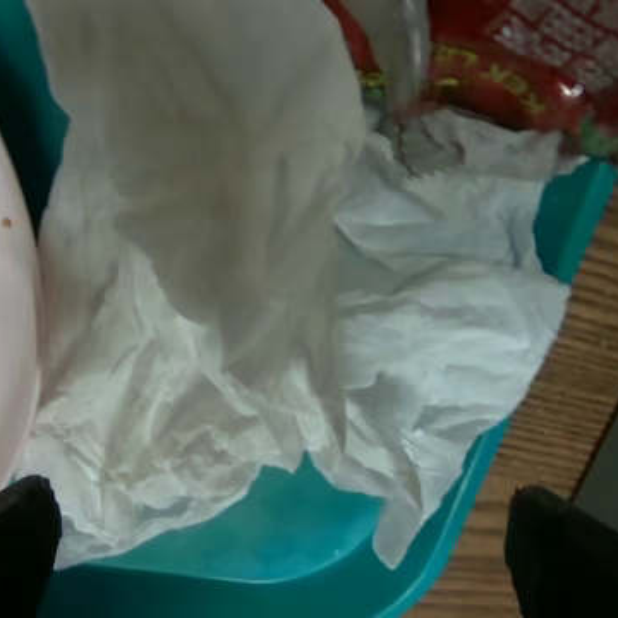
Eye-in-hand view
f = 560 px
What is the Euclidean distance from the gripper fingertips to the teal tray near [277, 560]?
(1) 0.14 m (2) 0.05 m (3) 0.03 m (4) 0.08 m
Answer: 4
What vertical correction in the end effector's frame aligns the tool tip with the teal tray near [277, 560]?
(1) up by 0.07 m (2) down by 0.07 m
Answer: 2
